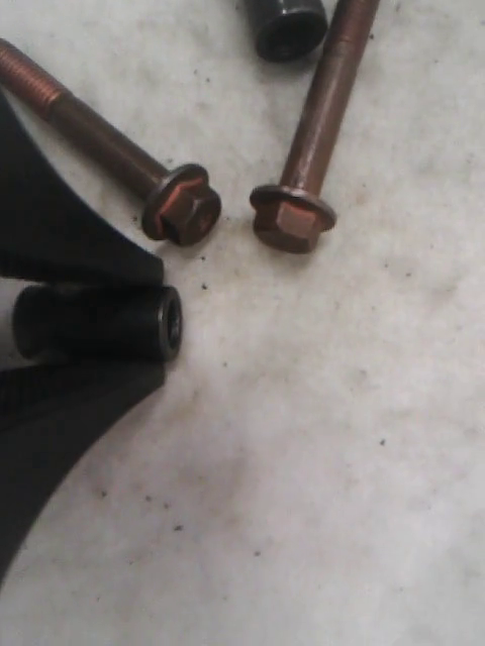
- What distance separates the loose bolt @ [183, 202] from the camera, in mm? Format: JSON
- {"estimate_mm": 111}
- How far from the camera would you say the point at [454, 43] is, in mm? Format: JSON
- {"estimate_mm": 121}
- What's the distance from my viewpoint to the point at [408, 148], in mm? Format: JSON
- {"estimate_mm": 120}
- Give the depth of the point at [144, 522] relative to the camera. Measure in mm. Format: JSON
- {"estimate_mm": 118}
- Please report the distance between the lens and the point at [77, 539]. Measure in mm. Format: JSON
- {"estimate_mm": 119}
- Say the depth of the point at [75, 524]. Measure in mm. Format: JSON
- {"estimate_mm": 120}
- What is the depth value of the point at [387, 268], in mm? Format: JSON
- {"estimate_mm": 118}
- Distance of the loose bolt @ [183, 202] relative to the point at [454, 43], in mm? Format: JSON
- {"estimate_mm": 77}
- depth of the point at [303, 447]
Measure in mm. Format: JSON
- {"estimate_mm": 117}
